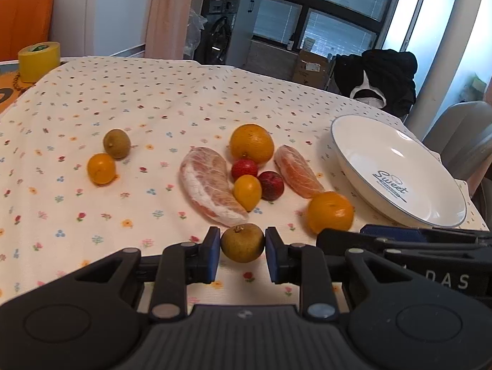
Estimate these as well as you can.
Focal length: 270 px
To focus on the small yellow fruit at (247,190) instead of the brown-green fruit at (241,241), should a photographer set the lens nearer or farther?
farther

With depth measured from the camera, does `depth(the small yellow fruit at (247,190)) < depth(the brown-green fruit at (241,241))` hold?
no

